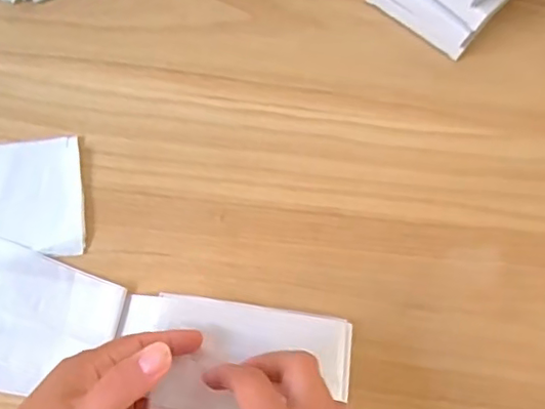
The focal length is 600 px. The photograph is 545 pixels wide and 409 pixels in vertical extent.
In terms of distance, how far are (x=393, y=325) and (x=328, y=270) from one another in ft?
0.185

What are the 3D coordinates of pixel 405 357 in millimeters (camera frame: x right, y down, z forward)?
(87, 102, 412)

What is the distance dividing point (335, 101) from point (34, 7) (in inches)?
9.85

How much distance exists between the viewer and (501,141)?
0.473 m

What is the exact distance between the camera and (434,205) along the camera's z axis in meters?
0.450

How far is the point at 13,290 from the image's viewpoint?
383mm

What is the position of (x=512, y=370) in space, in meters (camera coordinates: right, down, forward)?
(0.156, 0.110, 0.418)

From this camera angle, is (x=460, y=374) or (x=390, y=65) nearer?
(x=460, y=374)

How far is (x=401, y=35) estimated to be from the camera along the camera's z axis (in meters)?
0.498

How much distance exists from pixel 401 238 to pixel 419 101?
0.112 meters

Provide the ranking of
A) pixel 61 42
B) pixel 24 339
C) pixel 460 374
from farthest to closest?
pixel 61 42 > pixel 460 374 > pixel 24 339

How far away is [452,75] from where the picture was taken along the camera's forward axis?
1.611ft

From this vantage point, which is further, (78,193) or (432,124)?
(432,124)

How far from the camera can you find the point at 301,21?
0.489m

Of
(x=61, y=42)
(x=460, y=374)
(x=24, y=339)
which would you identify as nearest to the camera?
(x=24, y=339)

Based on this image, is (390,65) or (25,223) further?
(390,65)

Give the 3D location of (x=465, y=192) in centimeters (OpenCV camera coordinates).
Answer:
(13.6, -0.8, 45.4)

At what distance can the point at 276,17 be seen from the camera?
1.591 ft

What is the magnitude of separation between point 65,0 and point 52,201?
6.84 inches

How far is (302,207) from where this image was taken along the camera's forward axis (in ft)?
1.430

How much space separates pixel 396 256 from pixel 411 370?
7.7 centimetres

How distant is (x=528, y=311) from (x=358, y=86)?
0.653 feet

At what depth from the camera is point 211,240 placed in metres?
0.416
